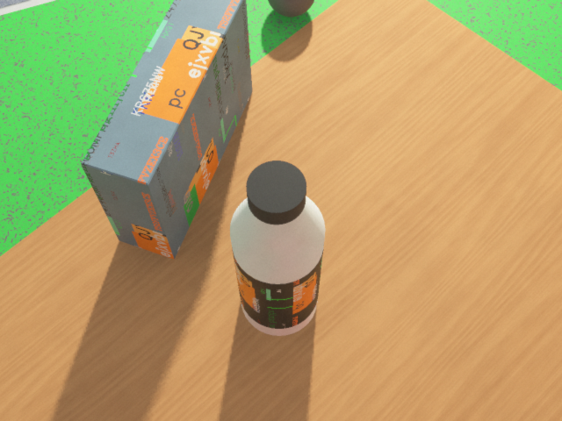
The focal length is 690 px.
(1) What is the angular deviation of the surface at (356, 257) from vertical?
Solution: 90 deg.
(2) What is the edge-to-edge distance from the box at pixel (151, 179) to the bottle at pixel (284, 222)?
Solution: 5.5 centimeters.
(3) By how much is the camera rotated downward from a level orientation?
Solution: 62 deg.
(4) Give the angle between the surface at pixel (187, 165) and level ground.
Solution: 90 deg.
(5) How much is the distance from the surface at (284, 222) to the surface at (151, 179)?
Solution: 10.0 centimeters.
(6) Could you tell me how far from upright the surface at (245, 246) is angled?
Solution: 23 deg.
